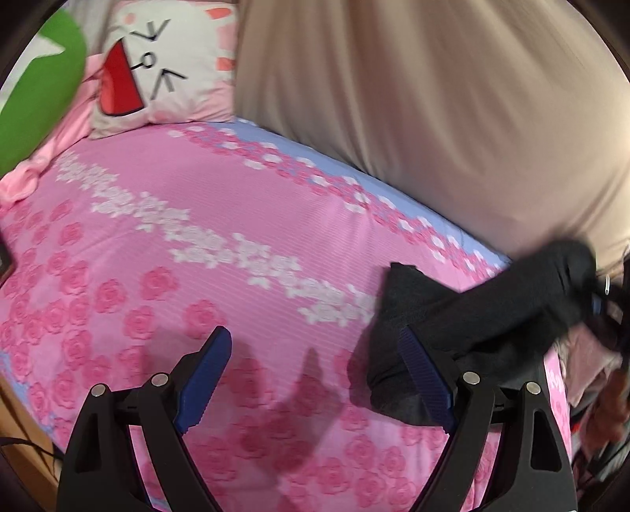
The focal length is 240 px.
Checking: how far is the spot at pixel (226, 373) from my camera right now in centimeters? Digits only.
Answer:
17.1
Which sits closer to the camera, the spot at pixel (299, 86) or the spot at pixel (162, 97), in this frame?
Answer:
spot at pixel (162, 97)
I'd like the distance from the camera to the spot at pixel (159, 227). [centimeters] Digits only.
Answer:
23.8
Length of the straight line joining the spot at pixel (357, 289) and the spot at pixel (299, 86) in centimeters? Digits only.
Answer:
47.8
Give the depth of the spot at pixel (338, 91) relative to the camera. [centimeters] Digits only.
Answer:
43.6
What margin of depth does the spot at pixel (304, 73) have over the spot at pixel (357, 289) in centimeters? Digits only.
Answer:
12.7
